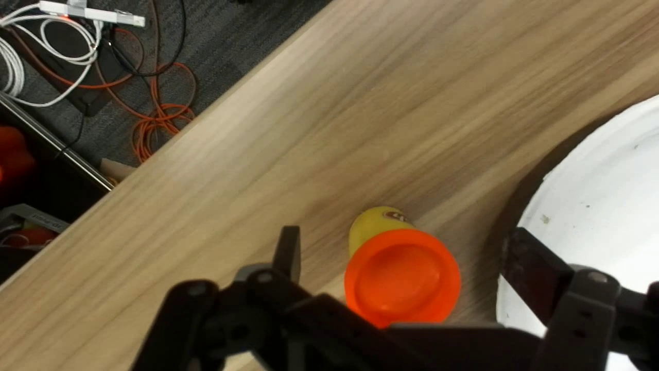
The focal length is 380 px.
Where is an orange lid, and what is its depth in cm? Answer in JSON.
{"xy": [401, 279], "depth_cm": 16.7}
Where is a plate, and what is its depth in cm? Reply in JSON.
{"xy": [612, 206], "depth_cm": 21.6}
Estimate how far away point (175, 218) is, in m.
0.208
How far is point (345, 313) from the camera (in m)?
0.091
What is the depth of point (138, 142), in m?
1.231
